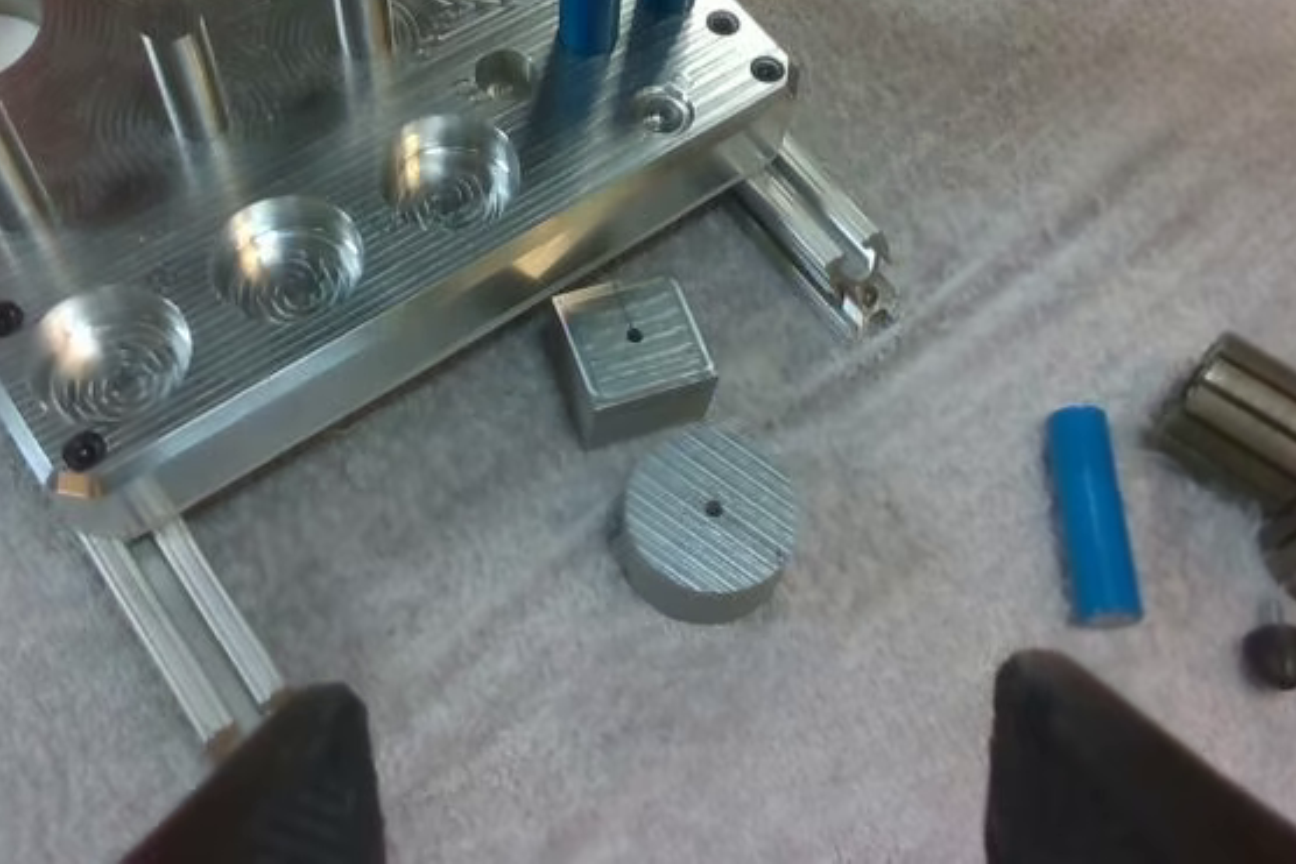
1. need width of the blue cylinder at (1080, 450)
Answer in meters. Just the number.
0.018
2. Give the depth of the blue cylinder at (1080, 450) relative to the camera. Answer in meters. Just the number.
0.426
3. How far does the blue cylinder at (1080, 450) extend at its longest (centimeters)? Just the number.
6.5
